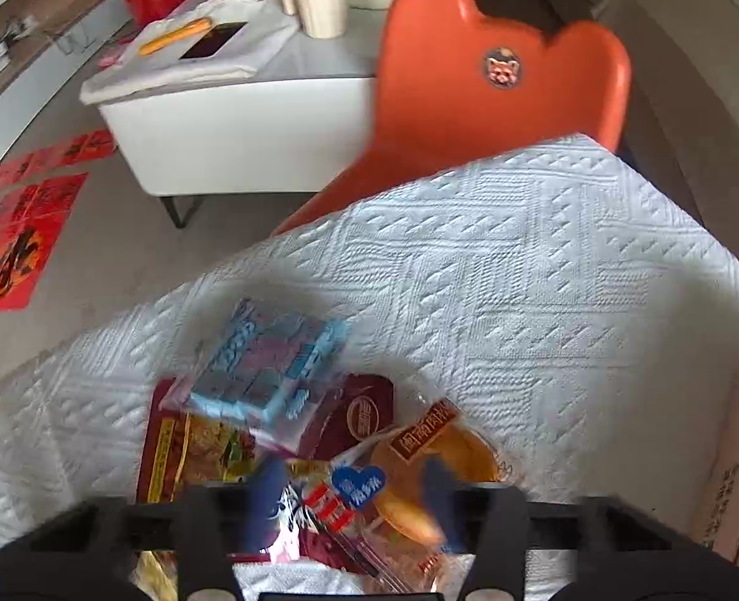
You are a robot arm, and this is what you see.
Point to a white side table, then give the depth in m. (244, 94), 0.67m
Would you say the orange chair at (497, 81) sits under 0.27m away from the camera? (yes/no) No.
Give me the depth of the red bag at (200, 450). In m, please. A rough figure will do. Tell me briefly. Estimated at 0.21m.
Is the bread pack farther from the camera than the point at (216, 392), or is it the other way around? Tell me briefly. Farther: the point at (216, 392)
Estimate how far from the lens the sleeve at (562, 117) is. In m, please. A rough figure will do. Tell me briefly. The camera can't see the sleeve from here.
